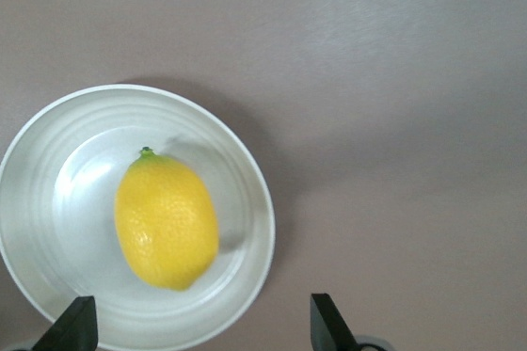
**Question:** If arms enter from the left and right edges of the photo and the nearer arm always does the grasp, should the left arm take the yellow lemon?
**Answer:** yes

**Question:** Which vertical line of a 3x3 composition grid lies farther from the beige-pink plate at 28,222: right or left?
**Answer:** right

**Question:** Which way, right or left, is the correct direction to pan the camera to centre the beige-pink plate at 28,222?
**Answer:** left

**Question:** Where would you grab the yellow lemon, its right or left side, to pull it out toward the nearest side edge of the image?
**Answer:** left

